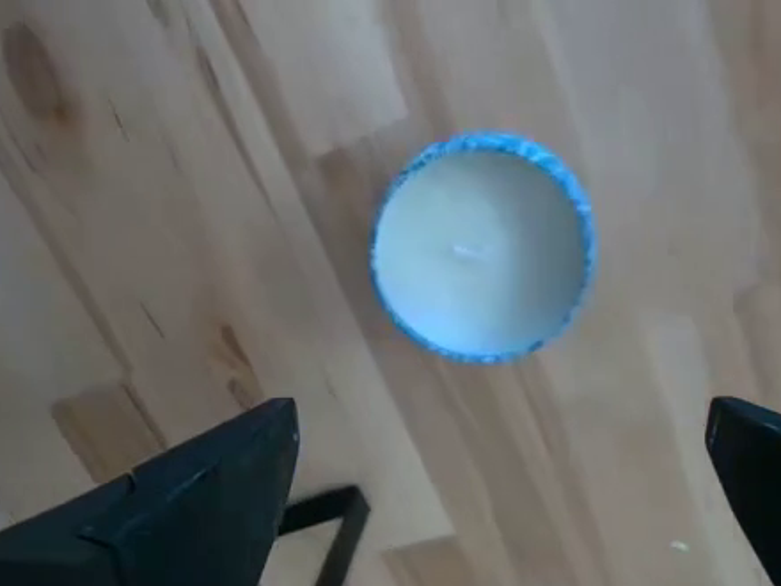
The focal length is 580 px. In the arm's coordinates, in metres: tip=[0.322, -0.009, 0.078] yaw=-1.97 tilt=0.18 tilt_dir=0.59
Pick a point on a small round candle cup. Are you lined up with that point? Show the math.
Small round candle cup: at (481, 247)
Where the gripper would land: (527, 336)
Gap right in the image: about -0.014 m
Gap up in the image: about 0.023 m
Image right, in the arm's axes = (cos(yaw), sin(yaw)) = (cos(-1.97), sin(-1.97)) = (-0.389, -0.921)
Image up, in the arm's axes = (-sin(yaw), cos(yaw)) = (0.921, -0.389)
Move = gap right * image right + gap up * image up = -0.014 * (-0.389, -0.921) + 0.023 * (0.921, -0.389) = (0.027, 0.004) m
New position = tip + move = (0.322, -0.009) + (0.027, 0.004) = (0.349, -0.005) m
Length of the move = sqrt(0.027^2 + 0.004^2) = 0.027 m
Lined up (within 0.02 m)? 0.027 >= 0.02, so no
